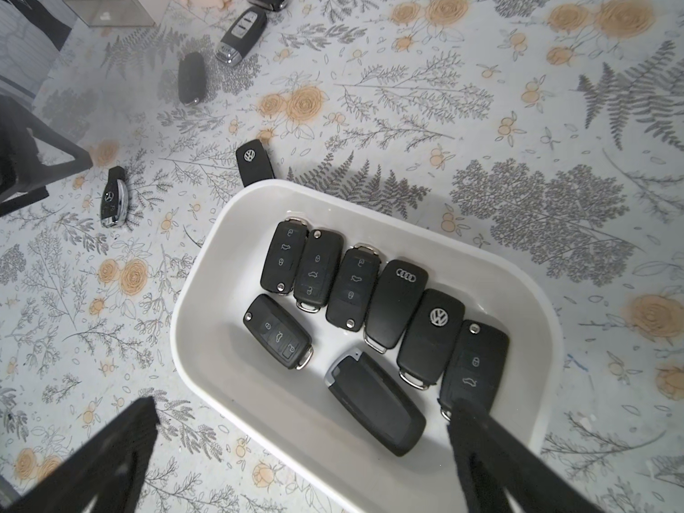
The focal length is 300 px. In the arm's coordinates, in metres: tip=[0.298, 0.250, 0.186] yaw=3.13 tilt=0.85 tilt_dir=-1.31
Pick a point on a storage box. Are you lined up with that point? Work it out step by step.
Storage box: pixel (217, 261)
Where the gripper would land, going straight down: (361, 381)
Error right in the picture ≈ -0.117 m
Error up in the picture ≈ 0.090 m
Picture right, in the arm's axes = (cos(yaw), sin(yaw)) = (cos(3.13), sin(3.13)) = (-1.000, 0.012)
Picture up, in the arm's axes = (-sin(yaw), cos(yaw)) = (-0.012, -1.000)
Move = error right * picture right + error up * picture up = -0.117 * (-1.000, 0.012) + 0.090 * (-0.012, -1.000) = (0.116, -0.091) m
New position = tip + move = (0.298, 0.250) + (0.116, -0.091) = (0.414, 0.159) m
Distance to move = sqrt(0.116^2 + (-0.091)^2) = 0.147 m
Lined up (within 0.02 m)? 0.147 >= 0.02, so no
